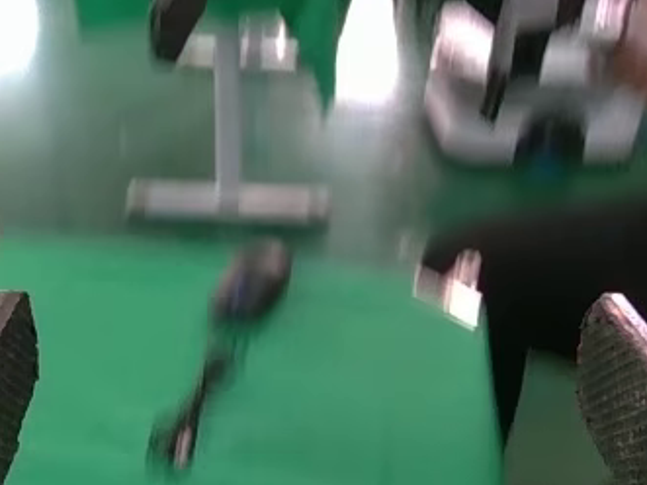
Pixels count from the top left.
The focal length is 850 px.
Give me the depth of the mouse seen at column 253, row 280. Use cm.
77.2 centimeters
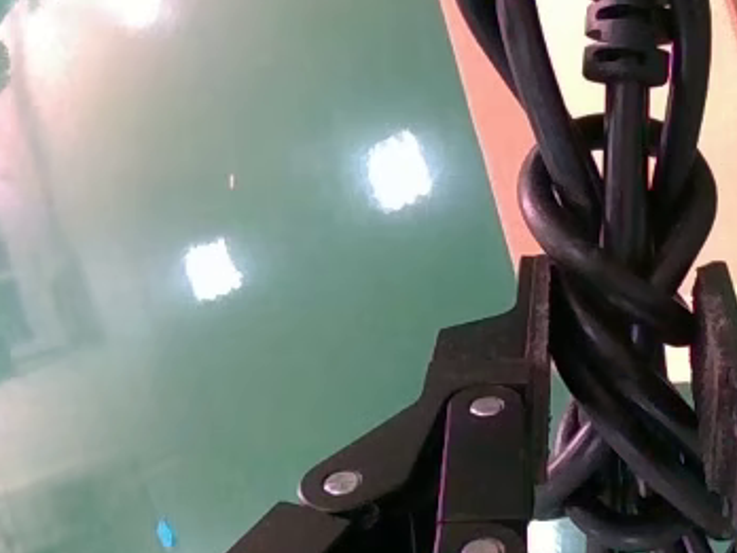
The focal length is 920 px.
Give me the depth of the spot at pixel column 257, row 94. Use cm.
77.8 centimeters
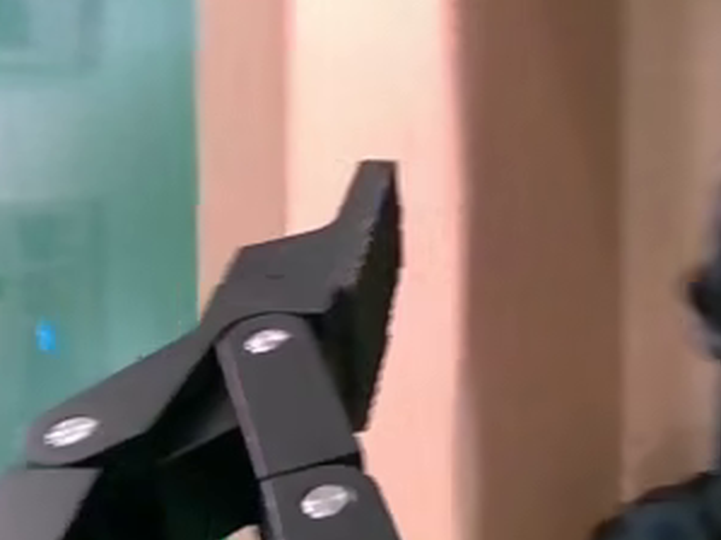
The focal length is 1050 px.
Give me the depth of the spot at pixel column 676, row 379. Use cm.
26.7 centimeters
